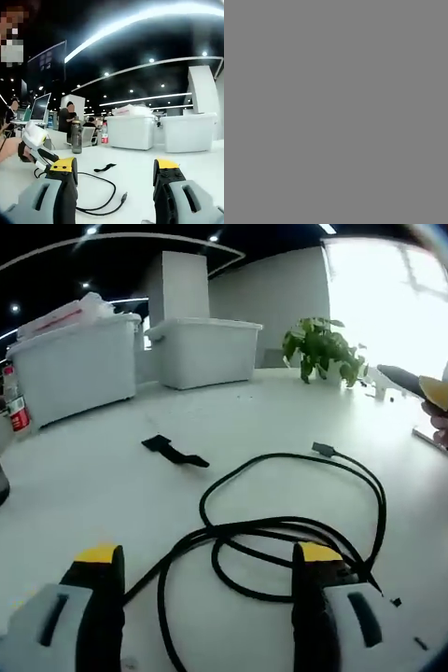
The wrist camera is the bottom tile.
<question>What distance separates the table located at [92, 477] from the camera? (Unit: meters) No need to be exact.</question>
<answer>It's roughly 0.21 m from the lens.</answer>
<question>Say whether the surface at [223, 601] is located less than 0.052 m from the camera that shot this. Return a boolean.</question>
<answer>false</answer>
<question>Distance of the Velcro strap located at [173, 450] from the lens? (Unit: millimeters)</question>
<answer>That's 265 mm.</answer>
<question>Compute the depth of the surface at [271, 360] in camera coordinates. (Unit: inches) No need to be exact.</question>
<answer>The camera is 113 in from the surface at [271, 360].</answer>
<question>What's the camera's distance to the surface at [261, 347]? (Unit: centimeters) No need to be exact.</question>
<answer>295 cm from the camera.</answer>
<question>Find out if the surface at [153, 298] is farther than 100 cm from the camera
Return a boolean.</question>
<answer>true</answer>
